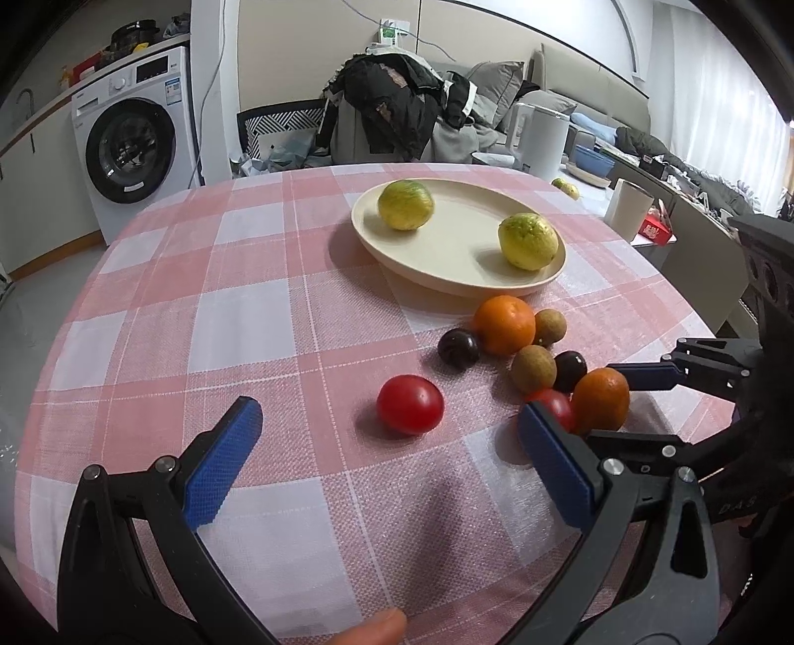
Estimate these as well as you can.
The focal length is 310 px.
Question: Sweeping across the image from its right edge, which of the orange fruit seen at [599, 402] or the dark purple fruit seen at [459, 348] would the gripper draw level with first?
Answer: the orange fruit

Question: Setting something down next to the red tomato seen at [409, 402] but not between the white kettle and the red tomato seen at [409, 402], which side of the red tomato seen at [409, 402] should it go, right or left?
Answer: left

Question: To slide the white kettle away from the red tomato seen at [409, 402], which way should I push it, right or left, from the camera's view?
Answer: right

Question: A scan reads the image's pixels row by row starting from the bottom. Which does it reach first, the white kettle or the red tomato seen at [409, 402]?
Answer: the red tomato

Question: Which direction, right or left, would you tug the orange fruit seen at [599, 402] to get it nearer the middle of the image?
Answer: left

